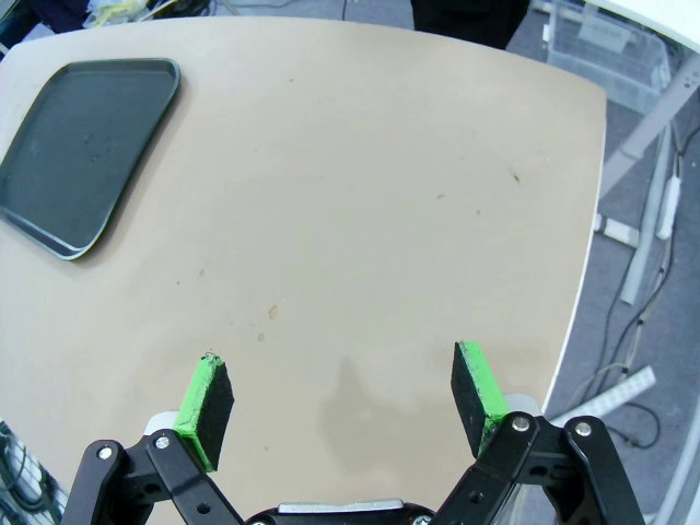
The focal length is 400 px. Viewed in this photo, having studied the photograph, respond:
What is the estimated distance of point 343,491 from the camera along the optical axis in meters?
0.280

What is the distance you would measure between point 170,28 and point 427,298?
49.7 cm

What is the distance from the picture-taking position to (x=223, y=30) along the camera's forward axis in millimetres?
417

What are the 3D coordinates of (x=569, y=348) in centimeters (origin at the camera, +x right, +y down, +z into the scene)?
(66.7, 23.3, 106.9)

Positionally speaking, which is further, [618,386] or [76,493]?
[618,386]

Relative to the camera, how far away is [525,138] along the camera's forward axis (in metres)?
0.318

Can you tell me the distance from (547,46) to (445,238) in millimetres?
1539

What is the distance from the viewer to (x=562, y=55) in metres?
1.249

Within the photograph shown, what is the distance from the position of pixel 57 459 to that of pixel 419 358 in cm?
42.2

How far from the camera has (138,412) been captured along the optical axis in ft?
1.071

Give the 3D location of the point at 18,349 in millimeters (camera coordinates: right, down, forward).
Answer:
(-428, 100, 375)

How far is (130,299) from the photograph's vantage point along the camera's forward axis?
35.3 centimetres

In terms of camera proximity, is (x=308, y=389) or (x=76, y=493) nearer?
(x=76, y=493)

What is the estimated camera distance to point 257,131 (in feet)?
1.206

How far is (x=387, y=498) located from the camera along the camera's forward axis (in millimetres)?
272

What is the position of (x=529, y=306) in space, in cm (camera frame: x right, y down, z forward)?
(13.9, 2.7, 28.6)

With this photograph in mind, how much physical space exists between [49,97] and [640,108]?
184.3 cm

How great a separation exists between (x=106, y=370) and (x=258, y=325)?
0.594 ft

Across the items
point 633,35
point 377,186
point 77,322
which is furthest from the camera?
point 633,35

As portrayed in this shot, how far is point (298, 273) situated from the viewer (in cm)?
32.7

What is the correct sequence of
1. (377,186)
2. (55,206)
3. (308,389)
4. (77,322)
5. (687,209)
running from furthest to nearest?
(687,209), (55,206), (77,322), (377,186), (308,389)

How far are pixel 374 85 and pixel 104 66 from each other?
0.409 meters
